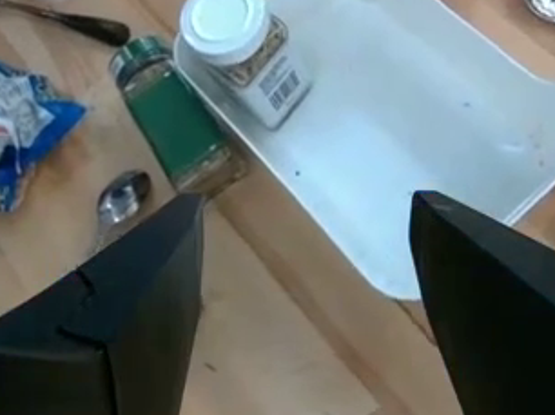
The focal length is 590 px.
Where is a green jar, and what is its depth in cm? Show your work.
Location: (169, 120)
Edge pixels: (127, 42), (217, 191)
Size in pixels = √((217 - 127)² + (191 - 42)²) = 174 px
True size ≈ 11.4 cm
Depth = focal length · true size / size in pixels = 590 · 11.4 / 174 = 38.7 cm
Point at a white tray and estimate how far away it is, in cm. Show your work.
Location: (539, 138)
Edge pixels: (285, 184), (463, 22)
Size in pixels = √((463 - 285)² + (184 - 22)²) = 241 px
True size ≈ 14.3 cm
Depth = focal length · true size / size in pixels = 590 · 14.3 / 241 = 35.0 cm
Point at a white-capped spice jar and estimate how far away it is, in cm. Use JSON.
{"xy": [238, 48], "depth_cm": 28.9}
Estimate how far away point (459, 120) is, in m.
0.361
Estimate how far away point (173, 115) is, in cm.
36.1
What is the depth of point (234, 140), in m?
0.382
